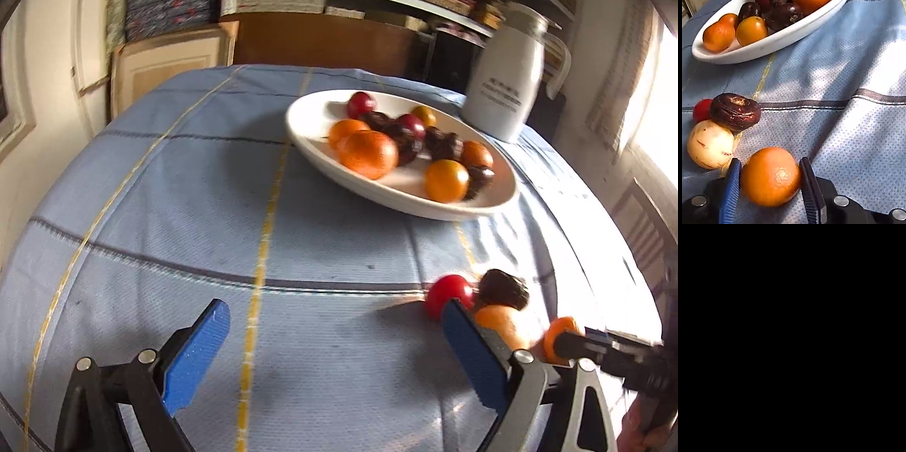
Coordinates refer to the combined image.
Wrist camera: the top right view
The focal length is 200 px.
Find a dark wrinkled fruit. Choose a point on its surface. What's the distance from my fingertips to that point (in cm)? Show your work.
Where the fingertips would meet: pixel (772, 168), depth: about 12.9 cm
Dark wrinkled fruit: pixel (735, 111), depth: about 15.2 cm
Ahead = object depth - fingertip depth = 15.2 - 12.9 = 2.3 cm
Right of the fingertips: about -2.9 cm
Down from the fingertips: about -3.8 cm
Total distance = sqrt(ahead^2 + right^2 + down^2) = sqrt(2.3^2 + (-2.9)^2 + (-3.8)^2) = 5.3 cm
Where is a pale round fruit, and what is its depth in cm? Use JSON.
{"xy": [710, 148], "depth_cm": 14.7}
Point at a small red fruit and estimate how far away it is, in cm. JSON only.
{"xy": [702, 110], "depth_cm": 18.8}
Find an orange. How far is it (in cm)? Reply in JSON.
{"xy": [771, 180], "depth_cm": 10.2}
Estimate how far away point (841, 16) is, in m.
0.203
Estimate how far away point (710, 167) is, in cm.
15.0
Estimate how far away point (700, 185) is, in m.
0.162
